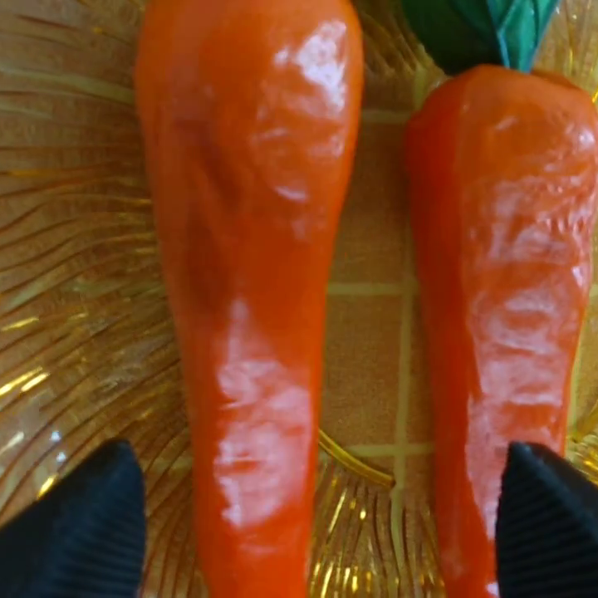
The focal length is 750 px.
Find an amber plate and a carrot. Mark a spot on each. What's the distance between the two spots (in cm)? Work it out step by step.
Amber plate: pixel (7, 368), depth ≈ 15.4 cm
Carrot: pixel (506, 134), depth ≈ 14.5 cm
Gap across the image ≈ 11.0 cm
Depth gap = 15.4 - 14.5 = 0.9 cm
Total distance = √(gap across the image² + depth gap²) = √(11.0² + 0.9²) = 11.0 cm
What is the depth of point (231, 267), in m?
0.13
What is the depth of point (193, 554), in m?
0.17
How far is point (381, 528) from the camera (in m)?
0.19
